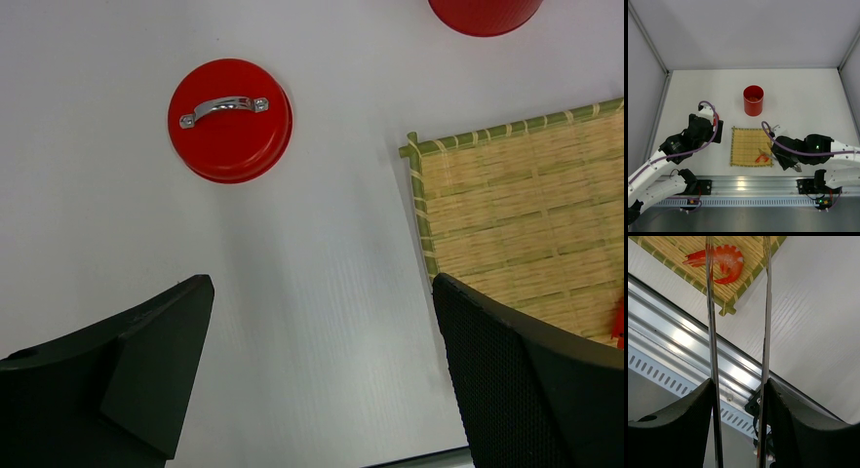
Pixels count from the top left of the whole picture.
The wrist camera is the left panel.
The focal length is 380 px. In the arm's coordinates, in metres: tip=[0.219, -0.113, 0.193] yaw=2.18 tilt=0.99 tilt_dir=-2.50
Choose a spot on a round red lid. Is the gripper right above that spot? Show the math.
Round red lid: pixel (230, 137)
Where the gripper would land: (334, 281)
Offset right in the image ≈ -0.085 m
Offset up in the image ≈ 0.121 m
Image right, in the arm's axes = (cos(yaw), sin(yaw)) = (cos(2.18), sin(2.18)) = (-0.572, 0.820)
Image up, in the arm's axes = (-sin(yaw), cos(yaw)) = (-0.820, -0.572)
Move = offset right · image right + offset up · image up = -0.085 · (-0.572, 0.820) + 0.121 · (-0.820, -0.572) = (-0.051, -0.139) m
Target = tip + move = (0.219, -0.113) + (-0.051, -0.139) = (0.168, -0.252) m
Length of the move = √((-0.051)² + (-0.139)²) = 0.148 m
Lined up (within 0.02 m)? 0.148 ≥ 0.02, so no
